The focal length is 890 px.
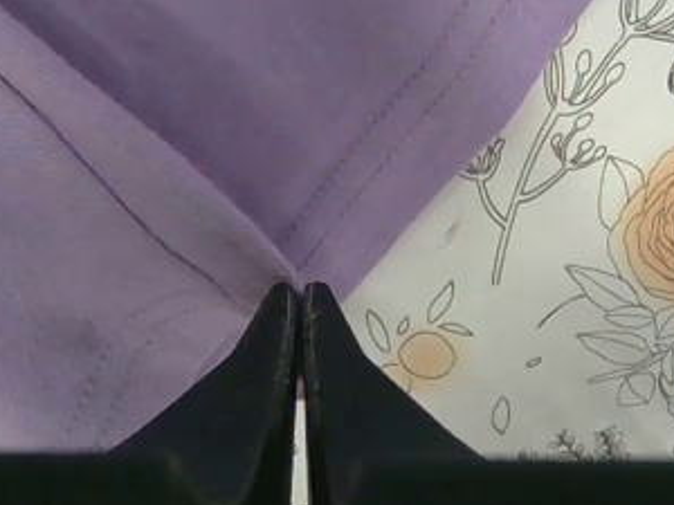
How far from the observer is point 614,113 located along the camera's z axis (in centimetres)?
17.3

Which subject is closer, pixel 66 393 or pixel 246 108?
pixel 246 108

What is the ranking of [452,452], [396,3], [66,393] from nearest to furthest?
[452,452], [396,3], [66,393]

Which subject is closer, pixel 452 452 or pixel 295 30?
pixel 452 452

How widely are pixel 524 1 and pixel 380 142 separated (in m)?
0.037

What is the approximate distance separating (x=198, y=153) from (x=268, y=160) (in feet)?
0.043

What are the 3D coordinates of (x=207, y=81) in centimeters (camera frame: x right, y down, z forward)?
(-2.4, -3.1, 15.9)

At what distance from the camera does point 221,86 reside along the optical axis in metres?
0.160

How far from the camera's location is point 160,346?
0.186 metres

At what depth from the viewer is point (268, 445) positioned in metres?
0.083

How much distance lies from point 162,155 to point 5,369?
0.192ft

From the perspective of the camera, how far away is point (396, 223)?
0.580ft

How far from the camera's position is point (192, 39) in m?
0.155

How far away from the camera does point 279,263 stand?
0.570ft

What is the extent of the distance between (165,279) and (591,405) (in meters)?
0.099

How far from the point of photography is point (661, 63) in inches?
6.67

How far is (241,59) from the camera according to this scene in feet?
0.518

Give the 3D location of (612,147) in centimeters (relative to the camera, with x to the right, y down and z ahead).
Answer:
(5.5, -2.1, 17.6)

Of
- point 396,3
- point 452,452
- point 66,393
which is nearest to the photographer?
point 452,452

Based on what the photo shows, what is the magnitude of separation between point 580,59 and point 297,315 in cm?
8.0

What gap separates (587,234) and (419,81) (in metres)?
0.050

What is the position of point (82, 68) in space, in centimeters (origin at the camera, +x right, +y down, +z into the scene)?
(-4.6, -3.3, 15.6)
